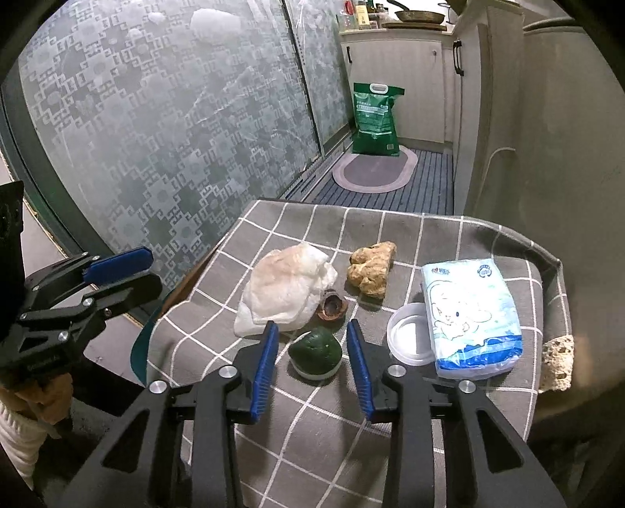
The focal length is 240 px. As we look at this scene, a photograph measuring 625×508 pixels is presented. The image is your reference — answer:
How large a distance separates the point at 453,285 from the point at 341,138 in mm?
1326

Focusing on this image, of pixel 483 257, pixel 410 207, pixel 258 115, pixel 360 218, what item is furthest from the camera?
pixel 410 207

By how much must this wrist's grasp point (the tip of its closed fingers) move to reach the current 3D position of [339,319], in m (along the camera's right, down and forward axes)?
(0.018, 0.002, 0.031)

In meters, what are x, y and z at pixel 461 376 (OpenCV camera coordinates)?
(0.076, 0.057, 0.094)

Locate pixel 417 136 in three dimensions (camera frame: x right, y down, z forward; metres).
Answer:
(0.611, -0.732, 1.147)

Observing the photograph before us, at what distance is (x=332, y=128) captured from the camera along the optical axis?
1.147m

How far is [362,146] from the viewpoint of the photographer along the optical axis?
3.960 feet

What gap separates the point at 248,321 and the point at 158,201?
46.2cm

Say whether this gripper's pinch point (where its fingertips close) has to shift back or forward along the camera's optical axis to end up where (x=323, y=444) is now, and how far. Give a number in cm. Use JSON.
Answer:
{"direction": "back", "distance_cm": 3.4}

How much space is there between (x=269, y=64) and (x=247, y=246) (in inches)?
29.87

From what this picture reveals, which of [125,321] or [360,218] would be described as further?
[125,321]

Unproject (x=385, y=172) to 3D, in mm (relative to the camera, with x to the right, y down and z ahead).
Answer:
(362, -445, 1081)

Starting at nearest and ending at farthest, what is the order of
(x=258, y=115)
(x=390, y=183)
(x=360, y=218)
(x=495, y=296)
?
(x=495, y=296)
(x=360, y=218)
(x=258, y=115)
(x=390, y=183)

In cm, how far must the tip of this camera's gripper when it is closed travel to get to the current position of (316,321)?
3.3

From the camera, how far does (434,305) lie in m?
0.123

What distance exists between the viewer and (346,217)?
20.2cm

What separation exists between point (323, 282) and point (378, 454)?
0.363ft

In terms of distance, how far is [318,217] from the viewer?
0.706 ft

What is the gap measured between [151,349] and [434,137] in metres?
1.481

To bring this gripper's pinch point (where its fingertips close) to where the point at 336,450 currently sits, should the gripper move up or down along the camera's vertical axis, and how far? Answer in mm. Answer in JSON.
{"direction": "down", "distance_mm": 57}

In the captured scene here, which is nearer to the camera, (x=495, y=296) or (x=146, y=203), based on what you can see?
(x=495, y=296)

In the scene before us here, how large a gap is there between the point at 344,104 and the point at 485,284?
144.9cm

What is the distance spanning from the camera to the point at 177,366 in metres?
0.140

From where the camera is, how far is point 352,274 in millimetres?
167

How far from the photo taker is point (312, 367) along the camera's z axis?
124mm

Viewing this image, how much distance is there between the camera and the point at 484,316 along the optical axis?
0.107m

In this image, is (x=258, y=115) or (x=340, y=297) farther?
(x=258, y=115)
